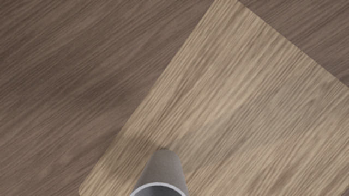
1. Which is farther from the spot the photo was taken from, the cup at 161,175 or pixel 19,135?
Pixel 19,135
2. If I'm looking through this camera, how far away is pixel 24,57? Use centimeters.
33.4cm
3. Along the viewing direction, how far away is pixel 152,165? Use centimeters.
29.4cm
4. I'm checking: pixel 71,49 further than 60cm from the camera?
No
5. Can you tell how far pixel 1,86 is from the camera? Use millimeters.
341mm
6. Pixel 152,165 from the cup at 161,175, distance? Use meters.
0.039m
